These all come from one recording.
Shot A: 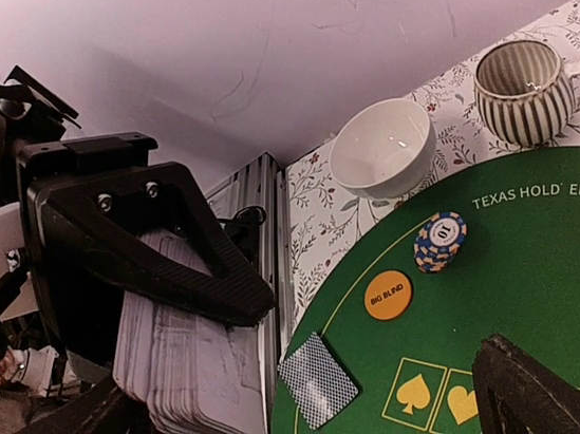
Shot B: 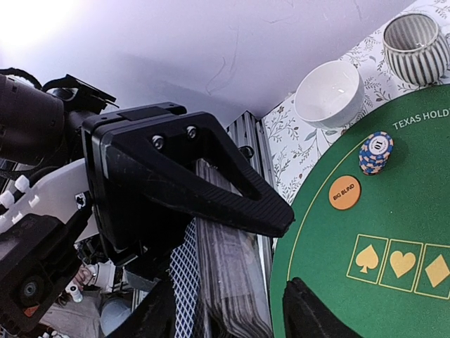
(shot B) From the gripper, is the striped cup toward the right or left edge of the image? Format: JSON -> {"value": "right"}
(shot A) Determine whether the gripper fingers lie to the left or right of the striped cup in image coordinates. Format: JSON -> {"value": "left"}
